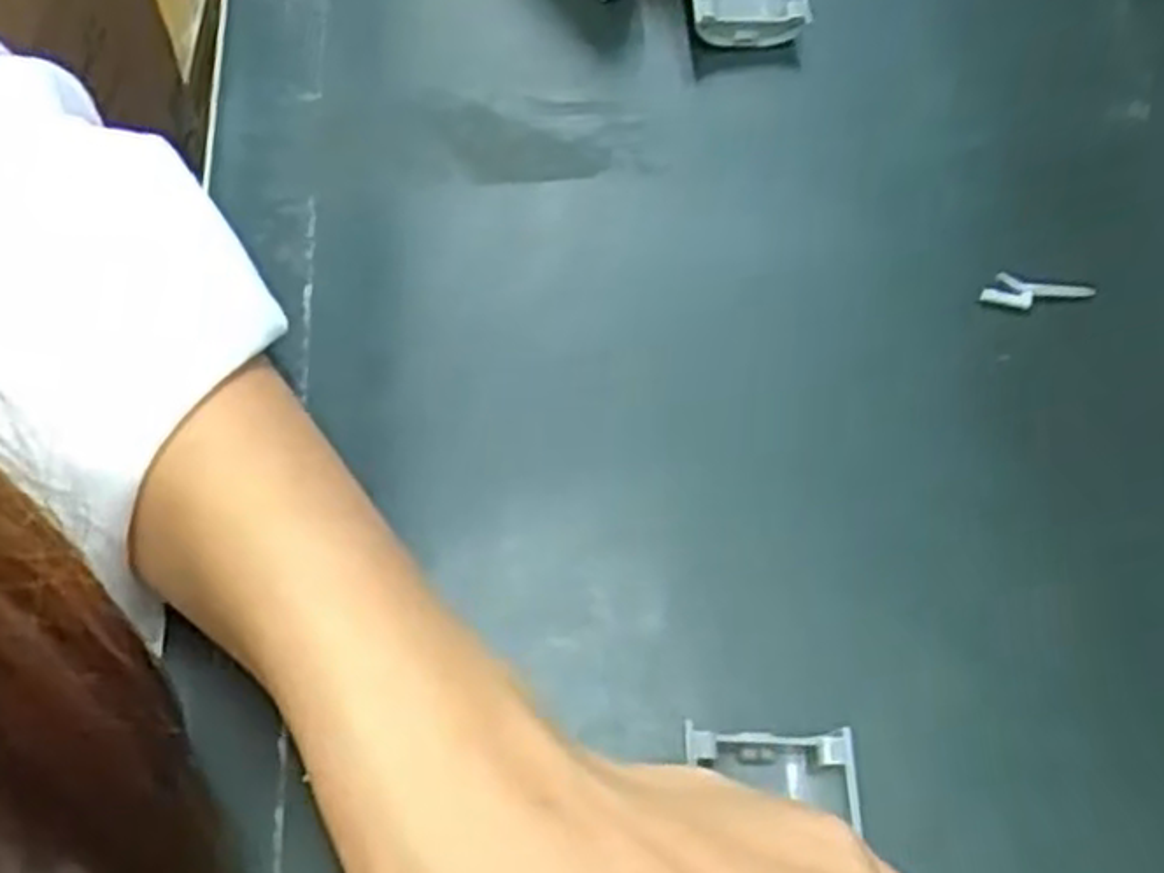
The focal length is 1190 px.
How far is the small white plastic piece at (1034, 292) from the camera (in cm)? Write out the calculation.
Endpoints: (993, 281), (1093, 297)
True size ≈ 2.6 cm
Size in pixels = √((1093 - 993)² + (297 - 281)²) = 101 px
Distance from the camera = focal length · true size / size in pixels = 1190 · 2.6 / 101 = 30.6 cm
